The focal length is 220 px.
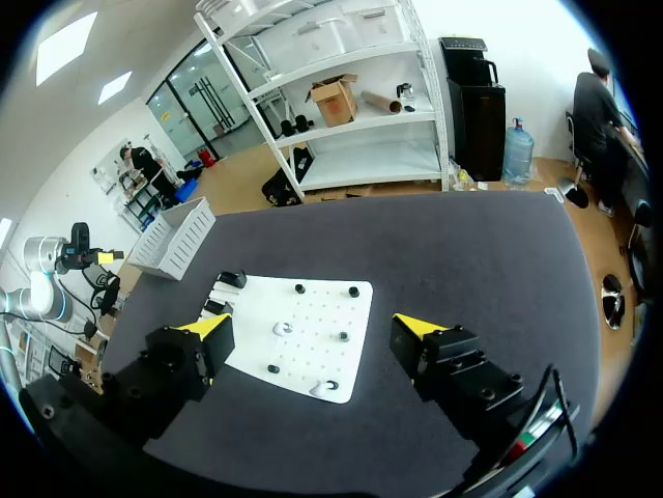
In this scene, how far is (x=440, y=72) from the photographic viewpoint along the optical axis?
1.004 m

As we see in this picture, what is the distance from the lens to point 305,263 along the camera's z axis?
35.7 cm

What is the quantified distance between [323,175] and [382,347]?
1619mm

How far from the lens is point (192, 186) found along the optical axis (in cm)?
340.1

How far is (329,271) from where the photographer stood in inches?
12.90

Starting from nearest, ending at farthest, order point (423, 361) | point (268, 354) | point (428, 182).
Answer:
point (423, 361)
point (268, 354)
point (428, 182)

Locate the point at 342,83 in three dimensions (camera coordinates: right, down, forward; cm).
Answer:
(13.6, -90.1, 100.4)

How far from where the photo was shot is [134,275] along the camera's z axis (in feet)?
6.706

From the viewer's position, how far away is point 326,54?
900 mm

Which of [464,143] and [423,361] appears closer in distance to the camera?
[423,361]

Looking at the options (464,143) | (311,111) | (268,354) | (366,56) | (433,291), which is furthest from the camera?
(311,111)

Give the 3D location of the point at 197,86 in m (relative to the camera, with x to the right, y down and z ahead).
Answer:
(-2.150, -2.762, 2.712)

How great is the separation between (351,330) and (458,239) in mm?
200

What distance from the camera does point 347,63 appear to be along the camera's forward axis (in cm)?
117.6

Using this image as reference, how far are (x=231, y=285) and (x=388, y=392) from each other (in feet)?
1.031

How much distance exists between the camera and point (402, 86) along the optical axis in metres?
1.073

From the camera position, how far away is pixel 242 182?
2.659 meters

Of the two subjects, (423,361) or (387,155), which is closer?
(423,361)

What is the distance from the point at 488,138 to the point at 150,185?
4.637 meters

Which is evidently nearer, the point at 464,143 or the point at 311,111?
the point at 464,143

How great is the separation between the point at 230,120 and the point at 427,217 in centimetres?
407.9

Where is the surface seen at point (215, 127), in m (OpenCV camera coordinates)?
(-1.954, -2.194, 3.440)

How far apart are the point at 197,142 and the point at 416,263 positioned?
15.949ft
